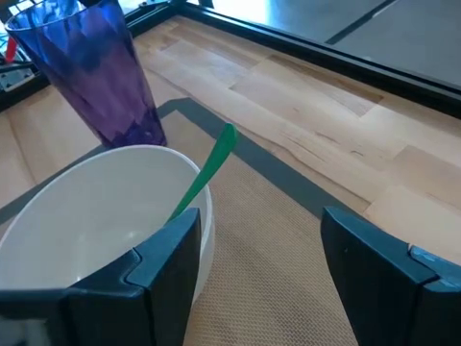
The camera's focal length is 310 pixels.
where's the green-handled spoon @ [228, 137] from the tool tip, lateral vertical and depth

Left: 0.017 m; up: 0.008 m; forward: 0.085 m.

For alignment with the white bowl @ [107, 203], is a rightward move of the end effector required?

No.

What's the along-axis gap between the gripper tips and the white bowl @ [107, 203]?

Approximately 0.130 m.

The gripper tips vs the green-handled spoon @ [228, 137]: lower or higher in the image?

Lower.

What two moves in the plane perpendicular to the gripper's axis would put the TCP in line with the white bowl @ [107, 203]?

Left: 0.117 m; down: 0.058 m.

